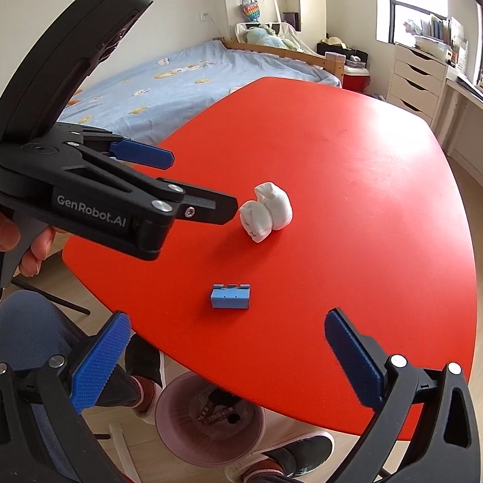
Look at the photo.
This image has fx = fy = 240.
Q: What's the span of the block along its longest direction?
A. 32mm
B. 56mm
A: A
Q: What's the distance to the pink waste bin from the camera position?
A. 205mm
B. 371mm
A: B
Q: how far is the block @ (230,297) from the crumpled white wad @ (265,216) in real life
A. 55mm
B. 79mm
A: B
